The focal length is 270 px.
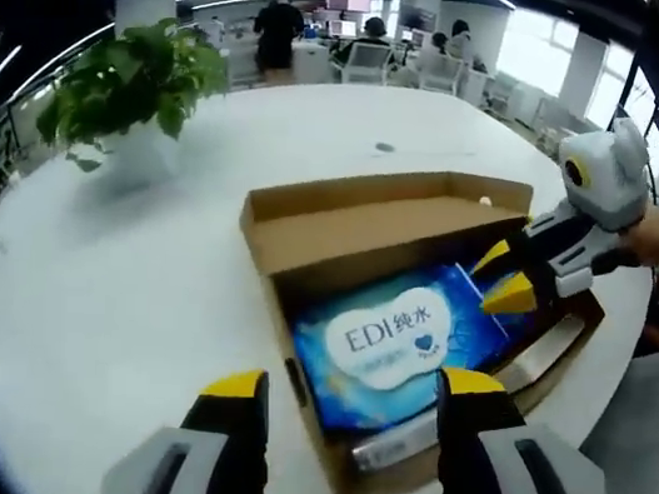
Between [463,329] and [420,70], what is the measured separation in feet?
10.804

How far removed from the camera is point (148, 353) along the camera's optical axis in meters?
0.208

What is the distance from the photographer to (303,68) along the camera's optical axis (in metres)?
2.421

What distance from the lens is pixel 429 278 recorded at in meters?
0.231

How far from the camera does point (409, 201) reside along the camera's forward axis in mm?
344

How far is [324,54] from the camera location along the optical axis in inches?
91.81

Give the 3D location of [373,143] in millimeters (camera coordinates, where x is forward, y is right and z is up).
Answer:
(520, 88, 219)

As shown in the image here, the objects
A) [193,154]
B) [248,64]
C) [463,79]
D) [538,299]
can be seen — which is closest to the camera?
[538,299]

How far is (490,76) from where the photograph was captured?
3219mm

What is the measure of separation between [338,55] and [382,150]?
237.8 cm

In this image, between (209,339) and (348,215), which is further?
(348,215)

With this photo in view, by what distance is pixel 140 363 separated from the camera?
0.652ft

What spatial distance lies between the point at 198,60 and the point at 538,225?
51.9 cm

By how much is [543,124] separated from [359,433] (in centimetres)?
526.3

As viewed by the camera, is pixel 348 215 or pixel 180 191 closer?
pixel 348 215

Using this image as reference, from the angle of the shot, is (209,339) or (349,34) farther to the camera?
(349,34)

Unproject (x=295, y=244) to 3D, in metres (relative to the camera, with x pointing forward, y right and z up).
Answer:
(0.221, -0.028, 0.002)

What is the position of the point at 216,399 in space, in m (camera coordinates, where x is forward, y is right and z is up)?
(0.070, -0.038, -0.049)

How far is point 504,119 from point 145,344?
5.319m

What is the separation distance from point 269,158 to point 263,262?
1.054ft

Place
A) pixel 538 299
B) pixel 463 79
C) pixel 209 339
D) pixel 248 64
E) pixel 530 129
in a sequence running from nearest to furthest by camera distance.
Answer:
pixel 538 299, pixel 209 339, pixel 248 64, pixel 463 79, pixel 530 129

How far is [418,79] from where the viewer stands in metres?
2.610

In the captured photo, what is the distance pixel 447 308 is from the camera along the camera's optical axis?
8.39 inches
